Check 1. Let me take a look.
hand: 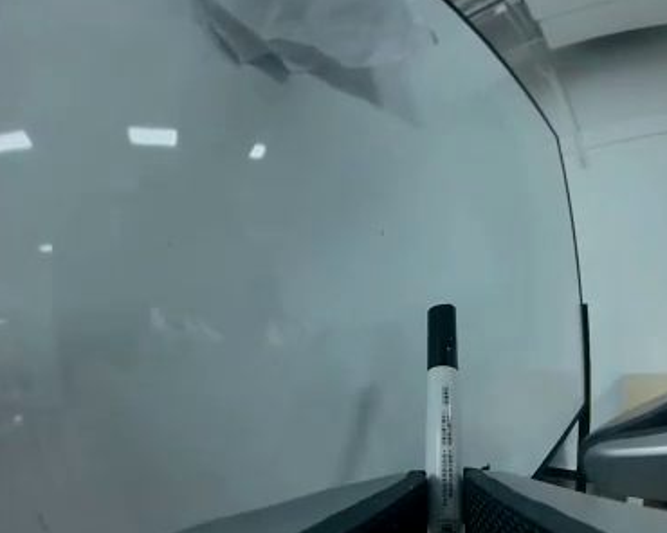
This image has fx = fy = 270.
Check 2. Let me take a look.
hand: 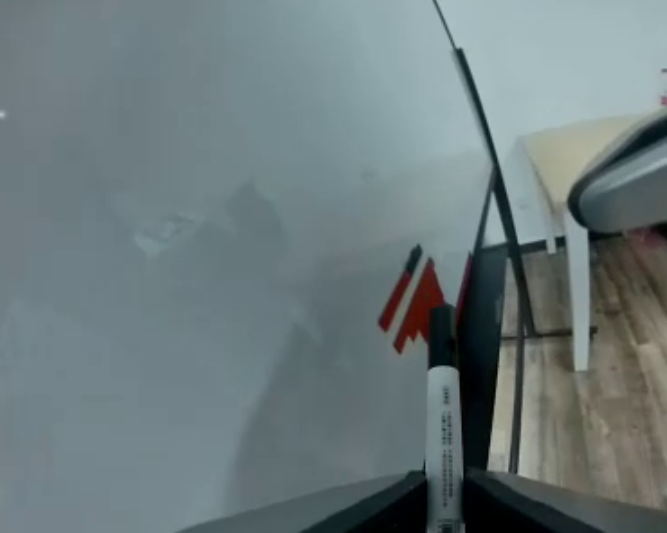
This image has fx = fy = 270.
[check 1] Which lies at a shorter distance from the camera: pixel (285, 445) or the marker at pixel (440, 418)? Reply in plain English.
Of pixel (285, 445) and the marker at pixel (440, 418), the shallower in depth is the marker at pixel (440, 418).

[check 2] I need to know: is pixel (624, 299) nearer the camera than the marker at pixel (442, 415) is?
no

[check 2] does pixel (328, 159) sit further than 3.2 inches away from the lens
yes

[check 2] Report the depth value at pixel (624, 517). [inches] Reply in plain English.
Along the camera's viewing axis, pixel (624, 517) is 0.8 inches out.

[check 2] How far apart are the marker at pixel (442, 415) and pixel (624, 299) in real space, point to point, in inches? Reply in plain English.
The Euclidean distance from the marker at pixel (442, 415) to pixel (624, 299) measures 57.2 inches.

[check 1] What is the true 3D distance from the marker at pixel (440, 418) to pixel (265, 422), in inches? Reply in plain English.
Going straight from the marker at pixel (440, 418) to pixel (265, 422) covers 4.2 inches.

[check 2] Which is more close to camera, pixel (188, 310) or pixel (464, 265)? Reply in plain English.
Comparing how far pixel (188, 310) and pixel (464, 265) are from the camera, the nearer is pixel (188, 310).

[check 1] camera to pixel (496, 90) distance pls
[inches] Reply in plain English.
Pixel (496, 90) sits 17.6 inches from the camera.

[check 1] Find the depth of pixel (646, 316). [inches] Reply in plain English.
Pixel (646, 316) is at a depth of 30.7 inches.

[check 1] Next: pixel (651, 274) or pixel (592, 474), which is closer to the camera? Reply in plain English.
Pixel (651, 274) and pixel (592, 474) differ in depth, and the closer of them is pixel (592, 474).

